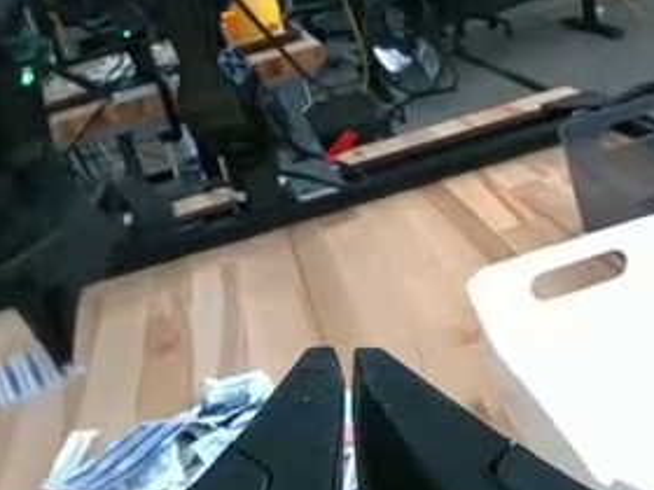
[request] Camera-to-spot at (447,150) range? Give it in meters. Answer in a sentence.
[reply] Seen from the camera, the spot at (447,150) lies at a depth of 0.836 m.
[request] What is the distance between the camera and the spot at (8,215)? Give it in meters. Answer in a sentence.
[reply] As far as I can tell, the spot at (8,215) is 0.438 m from the camera.
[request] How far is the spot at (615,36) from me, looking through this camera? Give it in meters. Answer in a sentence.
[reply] Relative to the camera, the spot at (615,36) sits at a depth of 3.985 m.
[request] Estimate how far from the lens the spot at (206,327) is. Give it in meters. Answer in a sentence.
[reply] The spot at (206,327) is at a depth of 0.613 m.
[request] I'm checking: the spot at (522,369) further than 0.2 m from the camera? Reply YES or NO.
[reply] YES
